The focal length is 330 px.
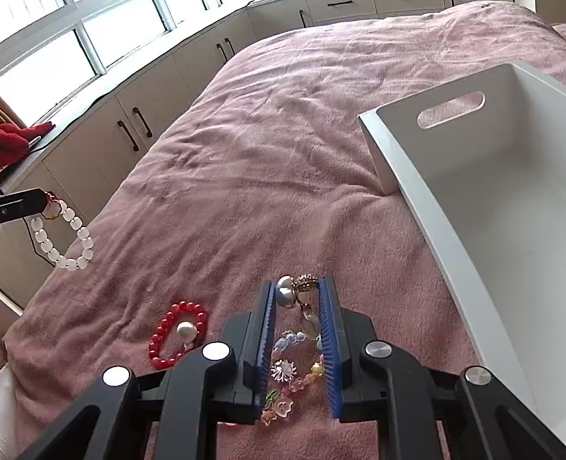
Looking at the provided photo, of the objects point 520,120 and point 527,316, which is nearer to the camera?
point 527,316

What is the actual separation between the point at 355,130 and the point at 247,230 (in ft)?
0.643

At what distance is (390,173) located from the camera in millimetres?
317

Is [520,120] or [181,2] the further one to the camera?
[181,2]

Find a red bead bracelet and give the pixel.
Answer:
(177,332)

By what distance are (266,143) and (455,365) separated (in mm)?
369

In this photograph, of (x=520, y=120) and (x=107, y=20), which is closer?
(x=520, y=120)

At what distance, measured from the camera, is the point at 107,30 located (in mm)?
1439

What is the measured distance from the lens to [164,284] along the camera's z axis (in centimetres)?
34.6

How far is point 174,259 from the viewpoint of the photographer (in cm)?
36.4

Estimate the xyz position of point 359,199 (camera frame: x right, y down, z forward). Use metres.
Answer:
(0.079, -0.031, 0.331)

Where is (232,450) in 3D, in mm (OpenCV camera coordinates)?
(-41, 170, 208)

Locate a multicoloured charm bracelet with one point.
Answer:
[291, 375]

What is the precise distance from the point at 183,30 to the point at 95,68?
1.774 feet

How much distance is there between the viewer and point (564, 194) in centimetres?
22.2

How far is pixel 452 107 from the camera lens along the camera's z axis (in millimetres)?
369

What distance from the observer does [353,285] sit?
26.9 cm

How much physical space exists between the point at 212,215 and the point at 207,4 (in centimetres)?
252.2

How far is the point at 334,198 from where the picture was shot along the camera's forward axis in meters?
0.347
